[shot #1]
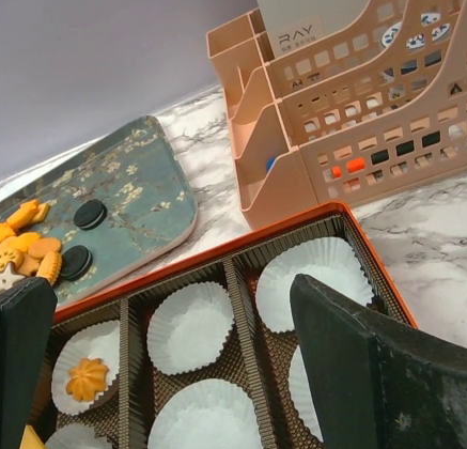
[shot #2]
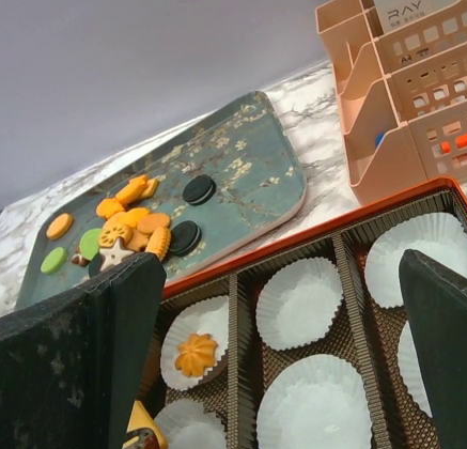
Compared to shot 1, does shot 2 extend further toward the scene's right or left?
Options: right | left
left
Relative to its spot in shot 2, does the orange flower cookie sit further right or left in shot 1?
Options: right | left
left
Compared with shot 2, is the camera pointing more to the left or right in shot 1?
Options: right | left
right
